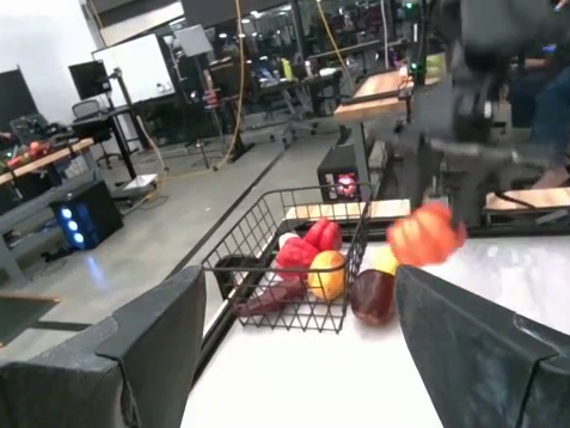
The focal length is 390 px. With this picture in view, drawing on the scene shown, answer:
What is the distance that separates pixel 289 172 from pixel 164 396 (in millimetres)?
3588

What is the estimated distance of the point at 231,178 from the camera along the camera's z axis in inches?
154.49

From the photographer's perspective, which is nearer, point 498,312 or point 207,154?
point 498,312

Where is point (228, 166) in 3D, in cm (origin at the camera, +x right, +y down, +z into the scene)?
(-63.1, -52.6, 429.6)

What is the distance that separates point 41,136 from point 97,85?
689 millimetres

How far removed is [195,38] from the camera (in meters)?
4.230

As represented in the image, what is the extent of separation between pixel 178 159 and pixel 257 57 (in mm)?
1673

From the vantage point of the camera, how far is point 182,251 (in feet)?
8.887

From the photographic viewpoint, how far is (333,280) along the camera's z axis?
23.51 inches

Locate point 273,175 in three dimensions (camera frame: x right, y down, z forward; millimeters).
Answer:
(-119, -368, 3677)

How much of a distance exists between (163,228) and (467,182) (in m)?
3.023

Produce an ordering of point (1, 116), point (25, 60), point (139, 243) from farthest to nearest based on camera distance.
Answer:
point (25, 60) → point (1, 116) → point (139, 243)

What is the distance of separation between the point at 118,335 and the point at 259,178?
367.8 centimetres

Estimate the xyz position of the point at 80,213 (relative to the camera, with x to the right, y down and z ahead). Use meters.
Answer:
(-1.654, -0.006, 3.032)

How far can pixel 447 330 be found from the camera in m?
0.082

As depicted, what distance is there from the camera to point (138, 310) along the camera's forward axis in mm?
74

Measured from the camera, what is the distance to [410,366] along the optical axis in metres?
0.475

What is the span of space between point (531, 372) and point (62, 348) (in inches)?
2.90

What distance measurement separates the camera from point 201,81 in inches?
172.63

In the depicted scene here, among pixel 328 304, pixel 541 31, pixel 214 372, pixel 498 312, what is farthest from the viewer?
pixel 328 304

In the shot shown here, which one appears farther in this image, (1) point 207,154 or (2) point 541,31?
(1) point 207,154

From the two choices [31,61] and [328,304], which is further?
[31,61]

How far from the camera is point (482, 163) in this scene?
381 mm
